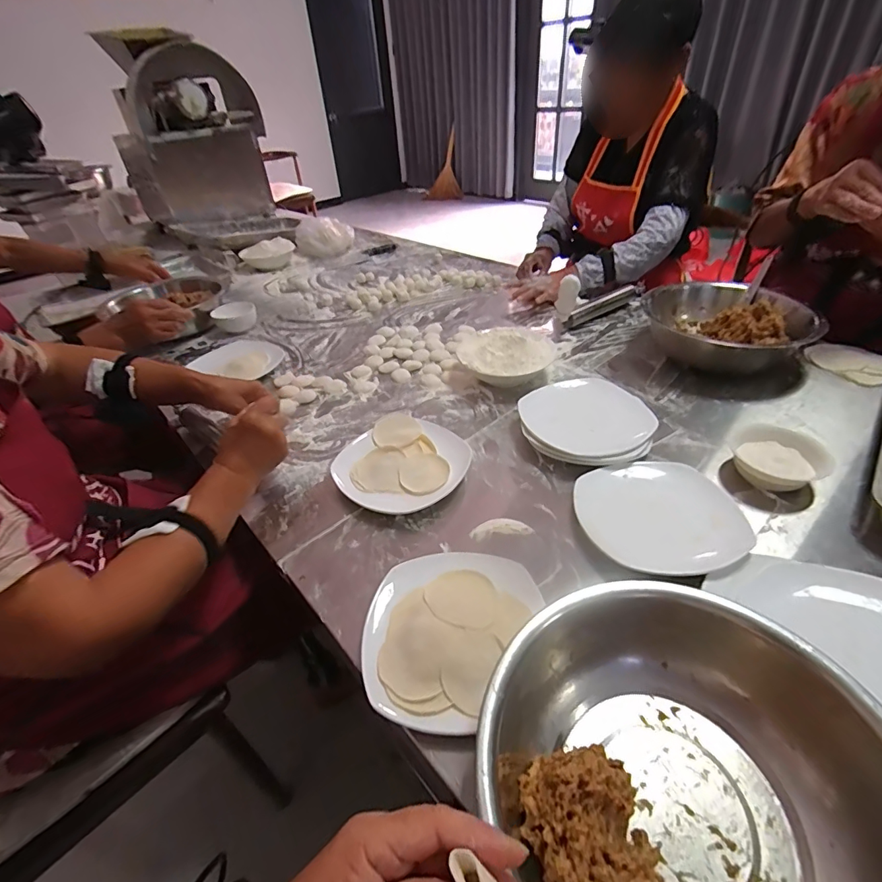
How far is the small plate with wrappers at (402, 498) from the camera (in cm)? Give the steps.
Endpoints: (333, 480), (472, 453)
Actual size ≈ 20.7 cm
Apparent size = √((472 − 333)² + (480 − 453)²) = 142 px
Focal length ≈ 450 px
Depth = focal length × actual size ÷ apparent size = 450 × 20.7 ÷ 142 = 65.6 cm
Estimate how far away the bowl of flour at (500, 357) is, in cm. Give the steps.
Endpoints: (455, 353), (557, 353)
Actual size ≈ 18.6 cm
Apparent size = 557 − 455 = 102 px
Depth = focal length × actual size ÷ apparent size = 450 × 18.6 ÷ 102 = 82.1 cm
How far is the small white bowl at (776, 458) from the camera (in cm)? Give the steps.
Endpoints: (731, 442), (833, 467)
Actual size ≈ 13.6 cm
Apparent size = √((833 − 731)² + (467 − 442)²) = 105 px
Depth = focal length × actual size ÷ apparent size = 450 × 13.6 ÷ 105 = 58.3 cm
